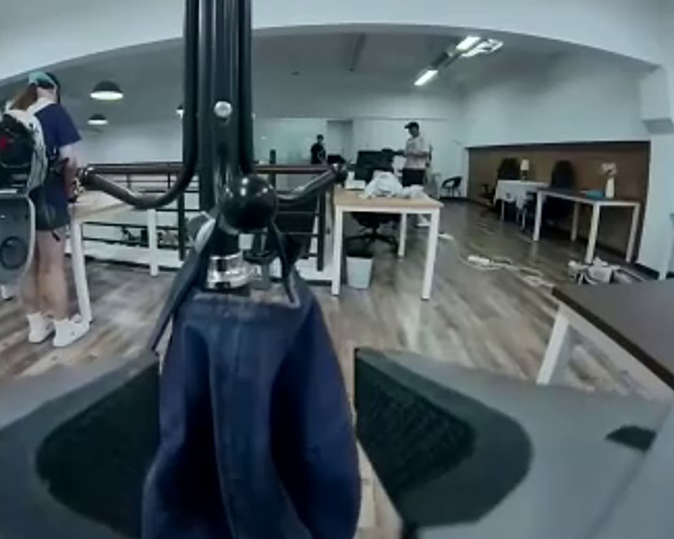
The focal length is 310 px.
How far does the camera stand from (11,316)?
1.50 metres

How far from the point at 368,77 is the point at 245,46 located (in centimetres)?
470.6

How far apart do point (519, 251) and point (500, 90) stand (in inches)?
111.65

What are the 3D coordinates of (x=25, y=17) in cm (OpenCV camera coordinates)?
(-299.0, -239.5, 143.1)

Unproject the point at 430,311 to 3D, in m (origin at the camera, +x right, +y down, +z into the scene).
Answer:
(0.644, 0.300, 2.247)

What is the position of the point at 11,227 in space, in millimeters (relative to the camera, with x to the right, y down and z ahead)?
(-1445, -111, 932)

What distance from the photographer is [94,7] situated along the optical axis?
1.58 m

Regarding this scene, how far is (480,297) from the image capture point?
2446 mm

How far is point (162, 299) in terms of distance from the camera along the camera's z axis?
214.0cm

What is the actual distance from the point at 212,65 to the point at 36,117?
1.58 meters

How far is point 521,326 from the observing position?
2035mm

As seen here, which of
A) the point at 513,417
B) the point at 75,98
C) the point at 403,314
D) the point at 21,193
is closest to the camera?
the point at 513,417

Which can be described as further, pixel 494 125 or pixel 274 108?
pixel 494 125

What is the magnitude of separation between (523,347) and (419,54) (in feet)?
13.53

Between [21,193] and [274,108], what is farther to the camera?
[274,108]

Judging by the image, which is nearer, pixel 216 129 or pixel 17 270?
pixel 216 129

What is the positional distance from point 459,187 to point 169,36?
4794 mm

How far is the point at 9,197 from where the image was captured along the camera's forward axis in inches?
35.15

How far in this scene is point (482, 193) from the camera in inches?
204.47

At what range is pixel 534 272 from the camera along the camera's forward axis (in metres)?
2.88

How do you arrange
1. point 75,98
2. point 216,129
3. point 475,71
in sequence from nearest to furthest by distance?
point 216,129
point 75,98
point 475,71

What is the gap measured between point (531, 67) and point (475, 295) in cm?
387.5

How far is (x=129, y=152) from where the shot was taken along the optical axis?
12.306ft
